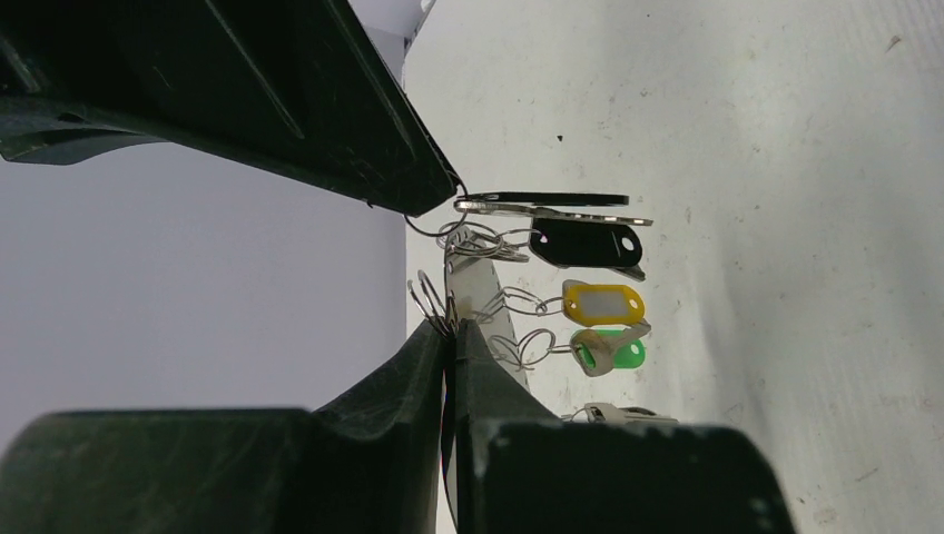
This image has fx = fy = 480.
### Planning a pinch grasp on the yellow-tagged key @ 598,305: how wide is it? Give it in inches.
0.7 inches

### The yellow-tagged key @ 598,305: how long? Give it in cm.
3.8 centimeters

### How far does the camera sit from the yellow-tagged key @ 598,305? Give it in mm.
213 millimeters

